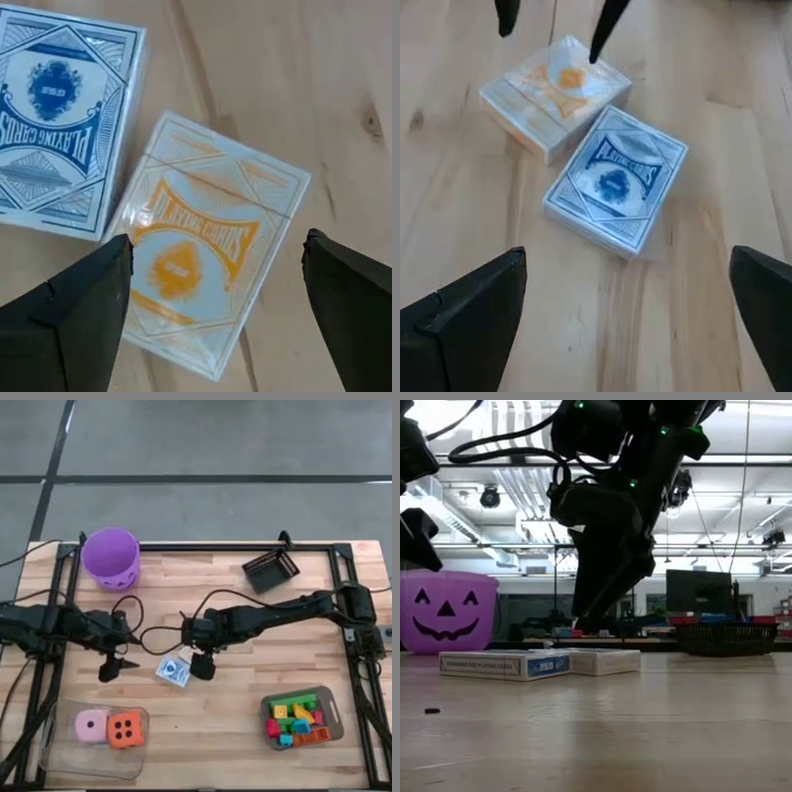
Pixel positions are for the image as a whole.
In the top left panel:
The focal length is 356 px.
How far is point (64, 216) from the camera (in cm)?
14.3
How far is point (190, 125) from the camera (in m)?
0.144
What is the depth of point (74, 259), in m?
0.161
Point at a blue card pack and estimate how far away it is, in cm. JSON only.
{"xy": [48, 118], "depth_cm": 14.6}
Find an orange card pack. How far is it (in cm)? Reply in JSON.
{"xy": [196, 240], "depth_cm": 14.2}
